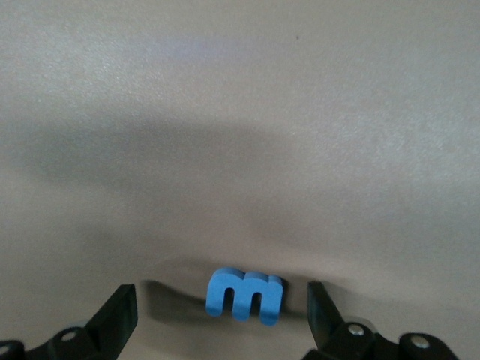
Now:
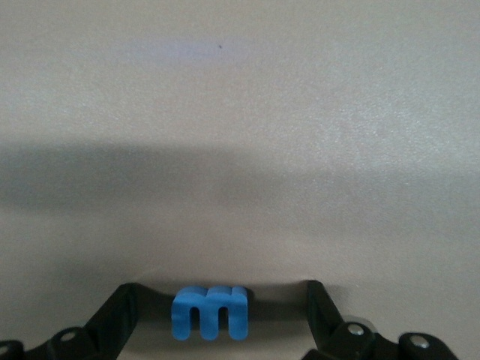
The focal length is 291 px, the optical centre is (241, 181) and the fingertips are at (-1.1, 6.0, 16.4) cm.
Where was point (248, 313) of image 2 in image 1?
[281, 302]
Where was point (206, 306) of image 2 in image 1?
[242, 289]
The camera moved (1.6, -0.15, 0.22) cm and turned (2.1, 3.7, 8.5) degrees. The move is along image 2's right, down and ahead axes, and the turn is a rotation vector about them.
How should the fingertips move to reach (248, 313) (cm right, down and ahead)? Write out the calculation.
In image 1: (281, 302)
Lens distortion: small
With the camera's turn undone = (281, 302) rotated by (-2.1, -3.7, -8.5) degrees = (281, 308)
Disparity in x = 281 - 248 = 33 px
Pixels from centre = 281 - 241 = 40 px
Depth = (focal length × move right - pixels from centre × move ahead) / disparity = (291 × 1.6 - 40 × 0.22) / 33 = (465.6 - 8.8) / 33 = 456.8 / 33 = 13.8 cm
Right of the camera = (x - centre x) × depth / focal length = (248 - 241) × 13.8 / 291 = 0.3 cm
Down from the camera = (y - centre y) × depth / focal length = (313 - 181) × 13.8 / 291 = 6.3 cm
Offset = (right, down, depth) - fingertips = (0.3, 6.3, 13.8) - (-1.1, 6.0, 16.4) = (1.4, 0.3, -2.6) cm
Between the fingers? maybe
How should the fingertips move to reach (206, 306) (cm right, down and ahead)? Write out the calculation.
In image 1: (242, 289)
Lens distortion: small
With the camera's turn undone = (242, 289) rotated by (-2.1, -3.7, -8.5) degrees = (240, 301)
Disparity in x = 240 - 206 = 34 px
Pixels from centre = 240 - 241 = -1 px
Depth = (focal length × move right - pixels from centre × move ahead) / disparity = (291 × 1.6 - (-1) × 0.22) / 34 = (465.6 - (-0.22)) / 34 = 465.82 / 34 = 13.7 cm
Right of the camera = (x - centre x) × depth / focal length = (206 - 241) × 13.7 / 291 = -1.6 cm
Down from the camera = (y - centre y) × depth / focal length = (306 - 181) × 13.7 / 291 = 5.9 cm
Offset = (right, down, depth) - fingertips = (-1.6, 5.9, 13.7) - (-1.1, 6.0, 16.4) = (-0.5, -0.1, -2.7) cm
Between the fingers? maybe
